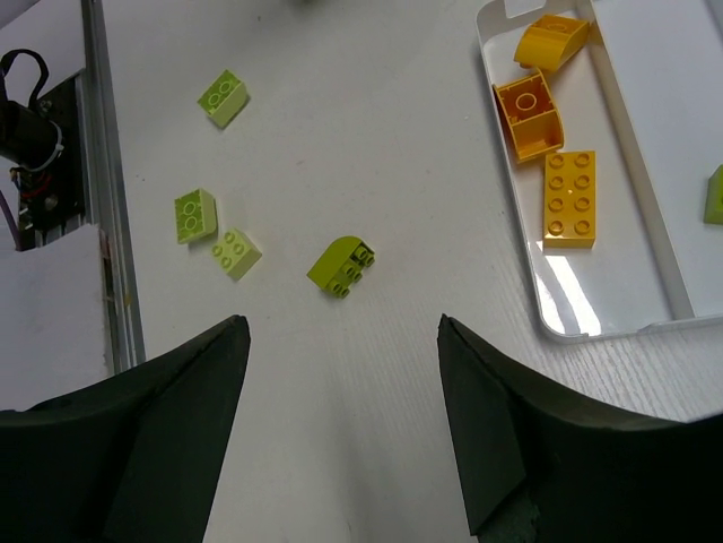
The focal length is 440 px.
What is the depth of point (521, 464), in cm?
7.3
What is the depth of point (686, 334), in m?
0.27
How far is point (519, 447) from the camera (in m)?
0.07
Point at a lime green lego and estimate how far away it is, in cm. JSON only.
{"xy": [340, 266], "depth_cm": 33.1}
